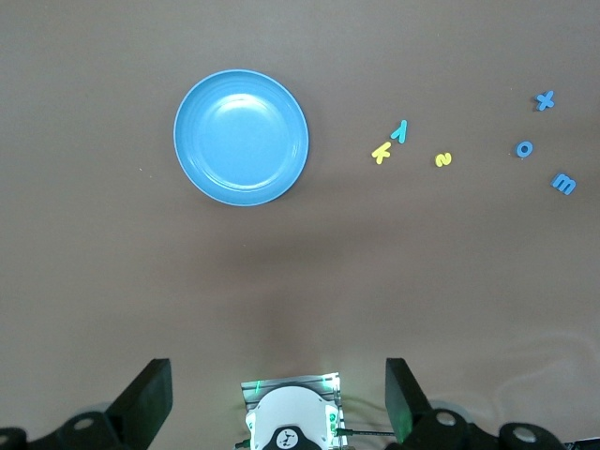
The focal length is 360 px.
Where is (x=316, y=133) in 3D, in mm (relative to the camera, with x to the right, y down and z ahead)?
(21, -147, 558)

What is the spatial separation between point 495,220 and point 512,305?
0.176 meters

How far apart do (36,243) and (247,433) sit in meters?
0.542

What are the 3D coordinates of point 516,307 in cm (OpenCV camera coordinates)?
(39.8, 14.5, 67.3)

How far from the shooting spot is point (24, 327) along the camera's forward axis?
0.650 m

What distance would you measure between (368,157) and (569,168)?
0.334m

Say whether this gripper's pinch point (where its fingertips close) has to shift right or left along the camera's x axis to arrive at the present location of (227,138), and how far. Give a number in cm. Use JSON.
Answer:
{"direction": "left", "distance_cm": 10.4}

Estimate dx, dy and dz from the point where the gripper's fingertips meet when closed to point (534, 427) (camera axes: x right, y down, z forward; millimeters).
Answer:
(73, -9, -67)

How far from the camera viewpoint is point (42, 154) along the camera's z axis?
55.2cm

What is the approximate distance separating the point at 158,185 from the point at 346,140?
0.997 feet

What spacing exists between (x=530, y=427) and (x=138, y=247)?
61.3 cm

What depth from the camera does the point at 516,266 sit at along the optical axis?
645 millimetres

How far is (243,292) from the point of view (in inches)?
25.26

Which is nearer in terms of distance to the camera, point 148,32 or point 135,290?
point 148,32

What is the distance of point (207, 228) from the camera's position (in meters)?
0.601

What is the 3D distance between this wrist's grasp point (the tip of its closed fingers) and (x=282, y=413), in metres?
0.581

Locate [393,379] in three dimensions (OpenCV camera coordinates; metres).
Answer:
(0.034, 0.056, 0.135)

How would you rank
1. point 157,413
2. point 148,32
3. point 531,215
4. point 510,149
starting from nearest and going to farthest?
point 157,413, point 148,32, point 510,149, point 531,215

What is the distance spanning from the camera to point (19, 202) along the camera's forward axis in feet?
1.886

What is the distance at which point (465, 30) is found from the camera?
1.696 feet

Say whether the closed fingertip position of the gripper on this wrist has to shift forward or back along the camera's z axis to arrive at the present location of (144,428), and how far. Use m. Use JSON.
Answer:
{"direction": "back", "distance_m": 0.039}

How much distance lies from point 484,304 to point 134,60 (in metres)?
0.706

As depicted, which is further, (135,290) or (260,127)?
(135,290)

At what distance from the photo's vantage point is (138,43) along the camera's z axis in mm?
508

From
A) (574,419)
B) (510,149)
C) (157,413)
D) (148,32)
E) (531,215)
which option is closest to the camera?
(157,413)

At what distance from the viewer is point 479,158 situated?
58.1 centimetres
